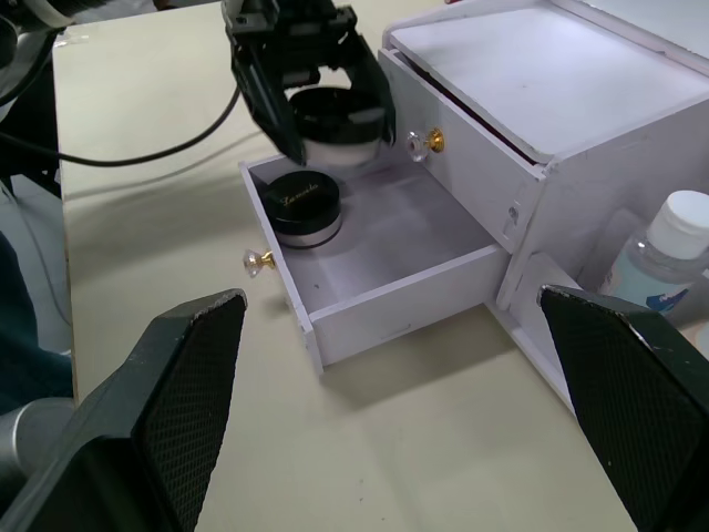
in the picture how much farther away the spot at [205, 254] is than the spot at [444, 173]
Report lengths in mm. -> 65 millimeters
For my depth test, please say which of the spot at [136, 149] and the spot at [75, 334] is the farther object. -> The spot at [136, 149]
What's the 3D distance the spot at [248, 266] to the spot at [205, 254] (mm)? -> 67 millimeters
